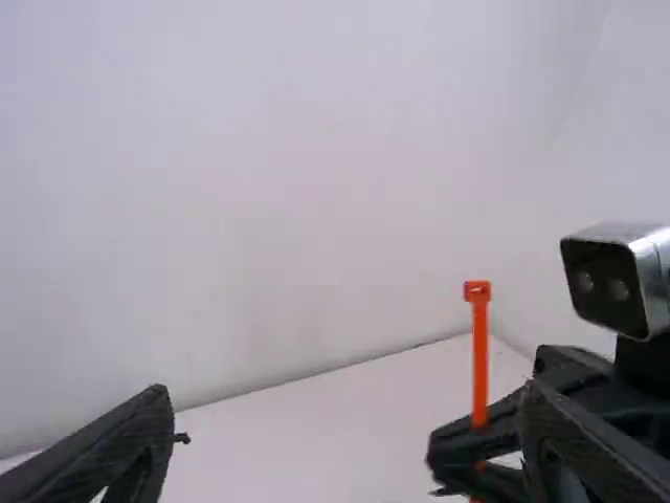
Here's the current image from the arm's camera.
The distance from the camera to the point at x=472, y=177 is 76.6 centimetres.
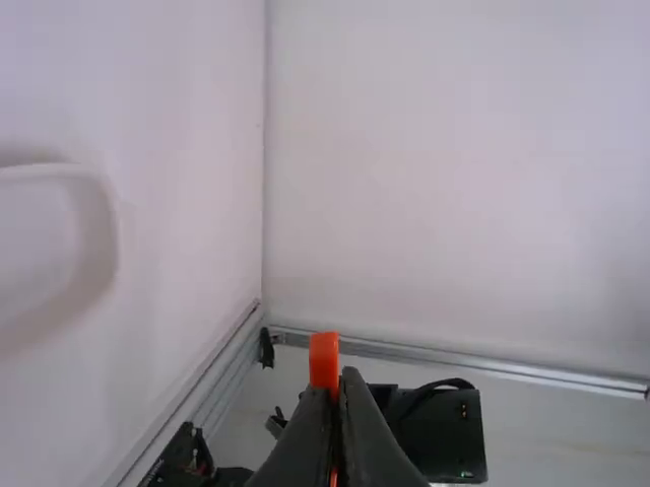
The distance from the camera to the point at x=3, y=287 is 32.4 centimetres.
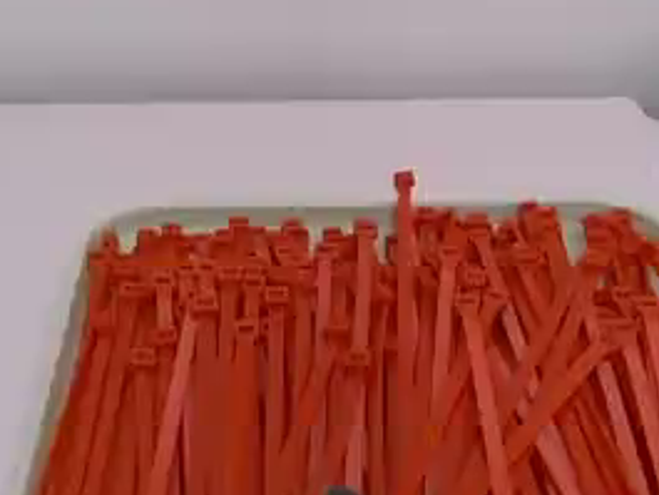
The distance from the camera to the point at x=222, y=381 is 34.7 centimetres.
